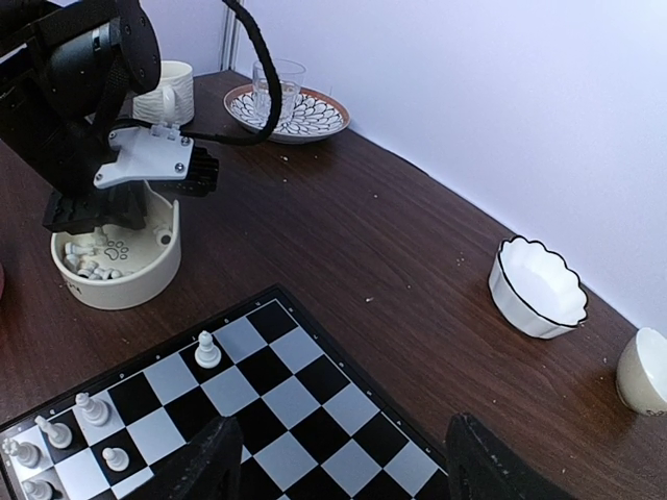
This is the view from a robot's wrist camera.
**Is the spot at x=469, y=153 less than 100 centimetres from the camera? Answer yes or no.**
Yes

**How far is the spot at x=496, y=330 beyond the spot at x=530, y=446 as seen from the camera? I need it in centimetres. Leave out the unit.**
9.5

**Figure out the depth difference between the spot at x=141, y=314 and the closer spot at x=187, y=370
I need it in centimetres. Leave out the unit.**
3.7

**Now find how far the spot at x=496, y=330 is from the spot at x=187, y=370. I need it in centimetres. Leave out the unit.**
30.8

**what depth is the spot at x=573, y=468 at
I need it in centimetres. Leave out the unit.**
24.5

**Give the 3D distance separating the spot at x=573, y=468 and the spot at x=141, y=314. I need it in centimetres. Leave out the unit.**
43.0

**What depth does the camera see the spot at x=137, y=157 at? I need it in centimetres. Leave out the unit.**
22.3

